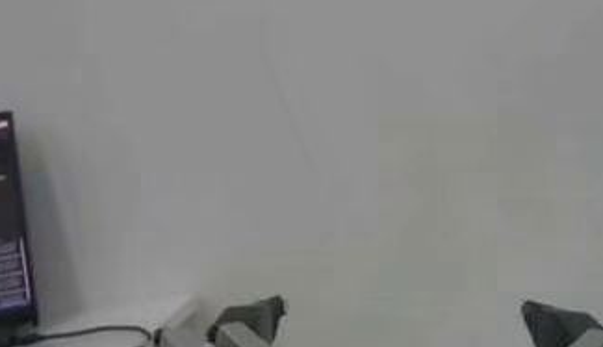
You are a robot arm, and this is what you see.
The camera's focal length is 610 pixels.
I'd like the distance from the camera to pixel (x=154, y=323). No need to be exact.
about 27 inches
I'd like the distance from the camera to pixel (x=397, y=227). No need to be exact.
about 27 inches
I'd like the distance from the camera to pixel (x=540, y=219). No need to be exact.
about 25 inches
